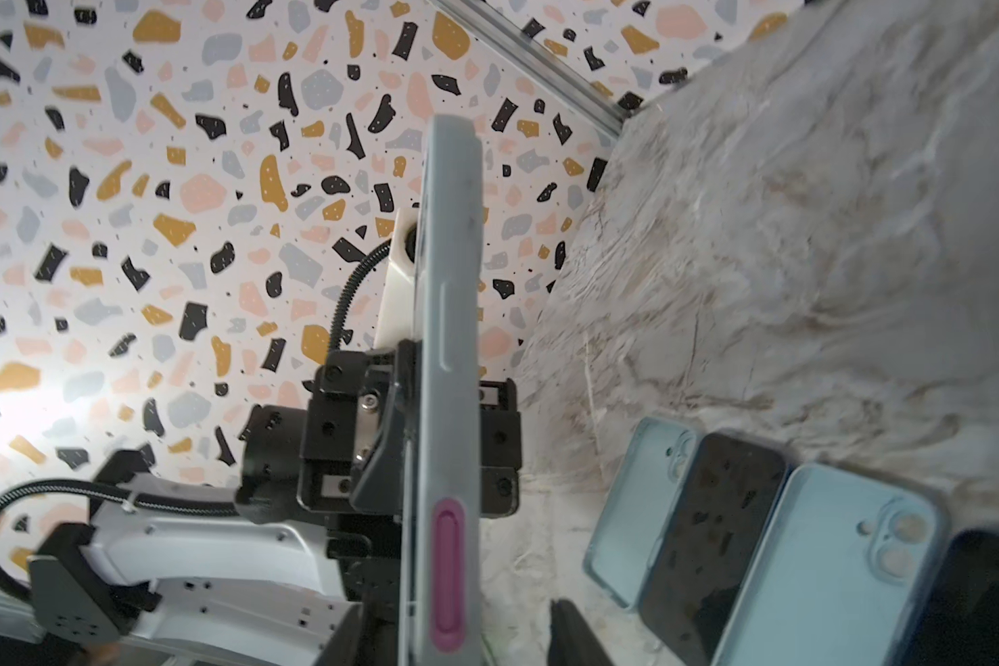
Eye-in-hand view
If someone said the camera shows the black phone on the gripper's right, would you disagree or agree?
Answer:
Agree.
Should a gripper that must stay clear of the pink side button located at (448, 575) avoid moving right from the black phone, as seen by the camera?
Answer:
No.
